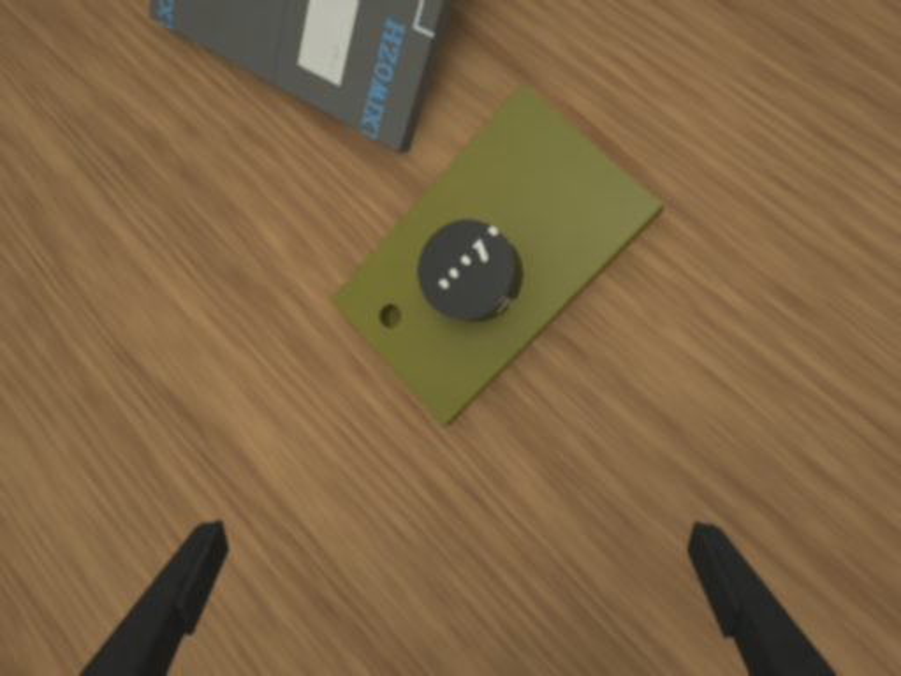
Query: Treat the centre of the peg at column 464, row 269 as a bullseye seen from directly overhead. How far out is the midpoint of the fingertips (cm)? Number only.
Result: 6.5
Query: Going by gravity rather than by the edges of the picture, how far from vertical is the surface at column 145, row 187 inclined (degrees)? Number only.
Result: 90
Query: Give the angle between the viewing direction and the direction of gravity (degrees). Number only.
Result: 19
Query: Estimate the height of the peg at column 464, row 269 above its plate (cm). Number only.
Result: 1.6
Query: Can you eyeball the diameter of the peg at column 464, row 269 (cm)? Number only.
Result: 3.3
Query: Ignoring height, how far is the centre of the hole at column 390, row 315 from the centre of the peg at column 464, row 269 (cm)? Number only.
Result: 3.6
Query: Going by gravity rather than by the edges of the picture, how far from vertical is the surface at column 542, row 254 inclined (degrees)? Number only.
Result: 90
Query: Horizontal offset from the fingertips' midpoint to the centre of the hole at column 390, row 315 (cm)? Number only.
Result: 7.5
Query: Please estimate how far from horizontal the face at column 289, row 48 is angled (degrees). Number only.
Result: 24
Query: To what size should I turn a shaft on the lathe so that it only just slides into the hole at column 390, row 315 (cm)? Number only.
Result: 0.9
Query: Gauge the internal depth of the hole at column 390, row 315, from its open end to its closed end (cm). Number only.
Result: 0.8
